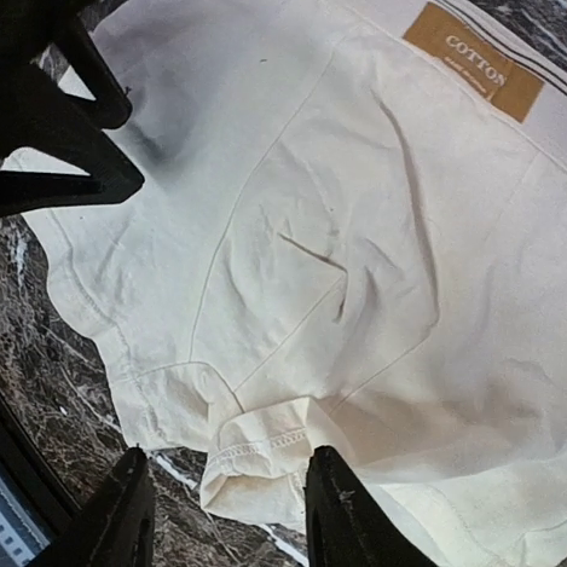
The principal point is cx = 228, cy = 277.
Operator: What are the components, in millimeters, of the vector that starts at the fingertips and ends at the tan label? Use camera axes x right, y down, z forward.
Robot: 83, -148, 36
